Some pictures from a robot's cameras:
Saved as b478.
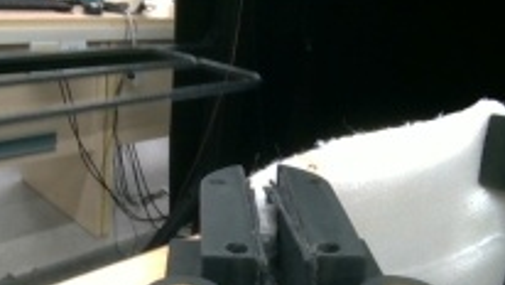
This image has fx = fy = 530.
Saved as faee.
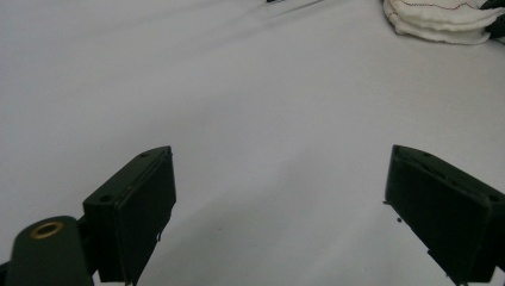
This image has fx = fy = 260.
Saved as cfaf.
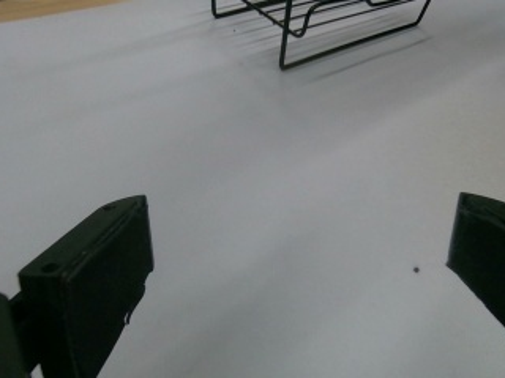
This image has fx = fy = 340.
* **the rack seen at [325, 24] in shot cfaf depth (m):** 0.35
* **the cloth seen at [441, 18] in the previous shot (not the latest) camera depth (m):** 0.25
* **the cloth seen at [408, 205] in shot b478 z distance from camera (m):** 0.17
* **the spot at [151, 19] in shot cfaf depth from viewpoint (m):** 0.33
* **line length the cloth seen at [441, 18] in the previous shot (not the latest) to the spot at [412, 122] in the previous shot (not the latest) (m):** 0.14
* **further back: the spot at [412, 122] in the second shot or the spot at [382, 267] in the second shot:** spot at [412, 122] in the second shot
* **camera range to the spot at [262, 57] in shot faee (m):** 0.21
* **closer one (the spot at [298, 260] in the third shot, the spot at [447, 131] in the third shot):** spot at [298, 260] in the third shot
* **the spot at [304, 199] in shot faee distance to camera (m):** 0.14
